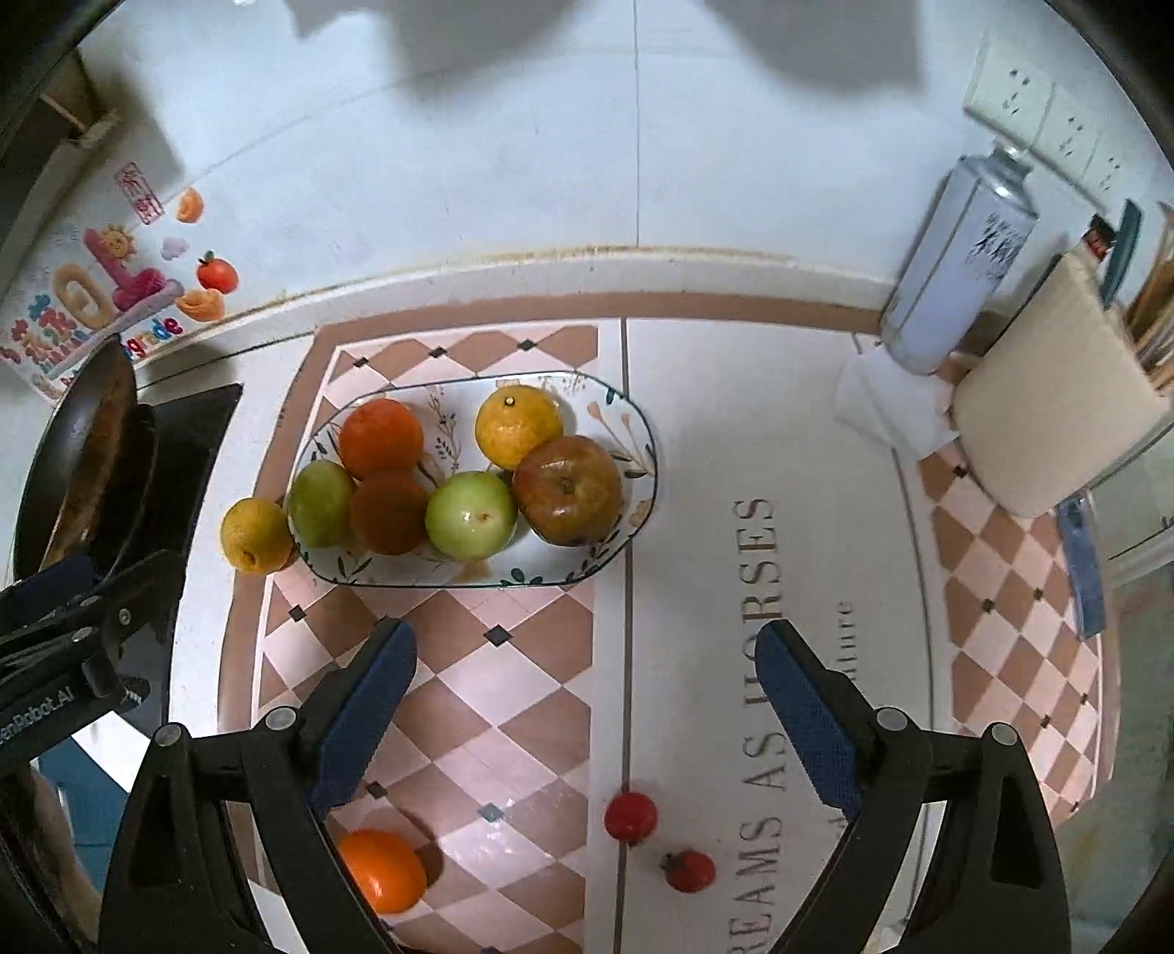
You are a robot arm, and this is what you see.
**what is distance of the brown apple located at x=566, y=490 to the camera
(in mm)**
244

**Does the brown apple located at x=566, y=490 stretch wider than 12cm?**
no

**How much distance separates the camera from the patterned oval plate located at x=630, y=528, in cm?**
27.4

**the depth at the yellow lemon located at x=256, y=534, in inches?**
10.4

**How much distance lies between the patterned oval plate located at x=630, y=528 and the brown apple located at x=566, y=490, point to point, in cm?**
5.3

